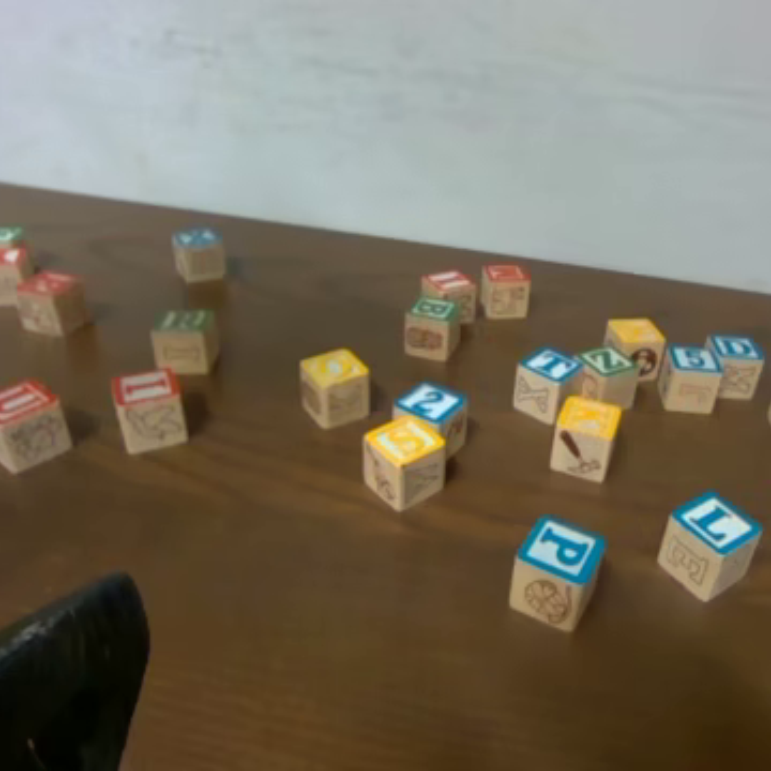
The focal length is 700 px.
1. How wide does the cube at (x=714, y=536) measure?
roughly 0.044 meters
2. How much distance separates the camera from the cube at (x=714, y=536)?
roughly 0.301 meters
